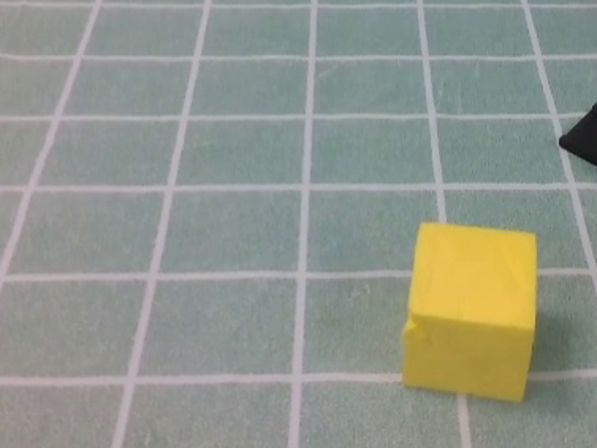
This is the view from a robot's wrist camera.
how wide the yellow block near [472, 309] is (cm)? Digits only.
3.4

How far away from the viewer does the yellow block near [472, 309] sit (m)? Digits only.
0.258

